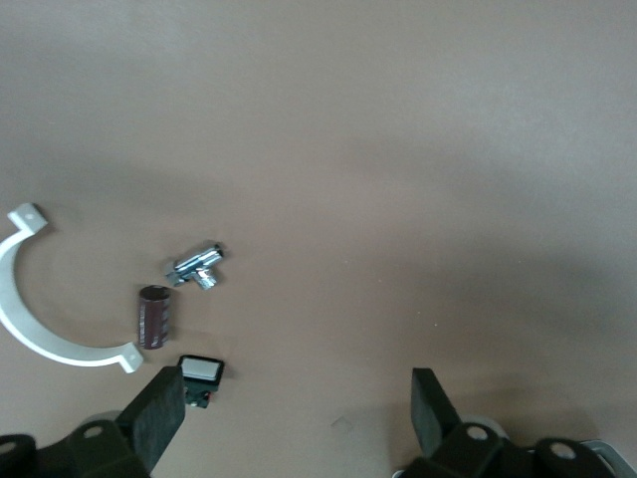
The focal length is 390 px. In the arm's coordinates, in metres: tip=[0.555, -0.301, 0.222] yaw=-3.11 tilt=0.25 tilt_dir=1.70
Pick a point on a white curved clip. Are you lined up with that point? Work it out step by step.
White curved clip: at (16, 318)
Spot straight below the gripper: (304, 227)
Offset right in the picture ≈ -0.303 m
Offset up in the picture ≈ -0.086 m
Picture right, in the arm's axes = (cos(yaw), sin(yaw)) = (cos(-3.11), sin(-3.11)) = (-1.000, -0.032)
Picture up, in the arm's axes = (-sin(yaw), cos(yaw)) = (0.032, -1.000)
Move = offset right × picture right + offset up × picture up = -0.303 × (-1.000, -0.032) + (-0.086) × (0.032, -1.000) = (0.300, 0.096) m
Goal = tip + move = (0.555, -0.301) + (0.300, 0.096) = (0.855, -0.205) m
Distance to move = √(0.300² + 0.096²) = 0.315 m
Lined up (within 0.02 m)? 0.315 ≥ 0.02, so no
